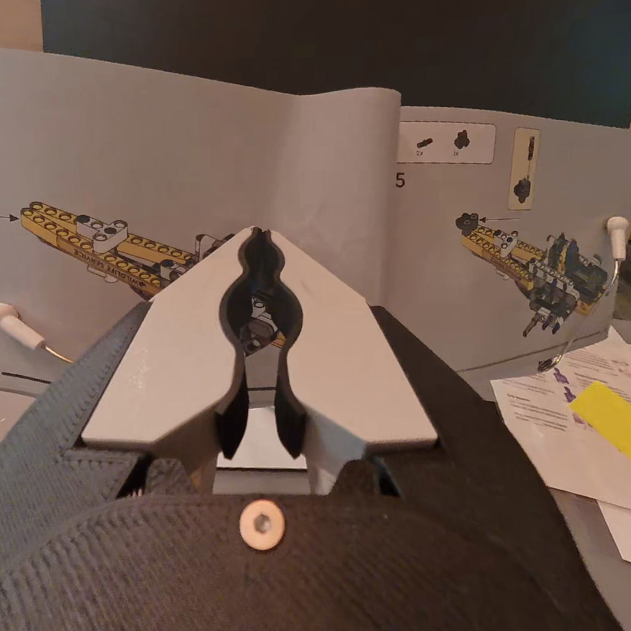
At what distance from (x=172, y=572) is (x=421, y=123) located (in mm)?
164

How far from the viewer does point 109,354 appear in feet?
0.254

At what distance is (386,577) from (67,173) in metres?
0.137

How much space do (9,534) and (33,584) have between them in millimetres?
11

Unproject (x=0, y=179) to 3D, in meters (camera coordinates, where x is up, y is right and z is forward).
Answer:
(0.047, -0.108, 0.109)

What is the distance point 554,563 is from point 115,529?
2.33 inches

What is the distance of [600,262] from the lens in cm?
23.0

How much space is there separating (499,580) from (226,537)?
0.034 metres

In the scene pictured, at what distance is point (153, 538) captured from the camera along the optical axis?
0.165 feet

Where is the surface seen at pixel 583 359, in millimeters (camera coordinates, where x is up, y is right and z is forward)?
(-44, 312, 501)

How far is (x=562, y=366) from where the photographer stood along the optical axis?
47.8cm

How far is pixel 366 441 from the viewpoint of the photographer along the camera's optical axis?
0.227 feet

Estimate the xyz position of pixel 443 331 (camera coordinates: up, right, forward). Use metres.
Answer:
(-0.005, 0.059, 0.189)

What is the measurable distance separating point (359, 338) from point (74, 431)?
0.197 ft

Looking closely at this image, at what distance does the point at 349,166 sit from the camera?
138mm

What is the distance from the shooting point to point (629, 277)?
8.109 ft

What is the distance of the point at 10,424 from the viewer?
0.252m

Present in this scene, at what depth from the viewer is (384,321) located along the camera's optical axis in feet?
0.311
